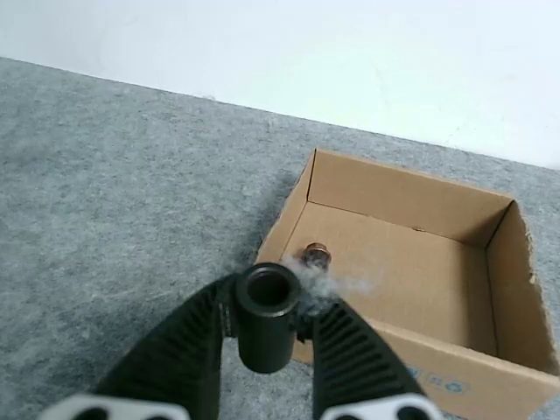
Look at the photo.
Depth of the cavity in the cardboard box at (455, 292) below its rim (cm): 5.0 centimeters
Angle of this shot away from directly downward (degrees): 52 degrees
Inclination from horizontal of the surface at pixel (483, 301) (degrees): 1 degree
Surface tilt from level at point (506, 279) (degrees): 87 degrees
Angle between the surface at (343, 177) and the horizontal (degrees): 89 degrees
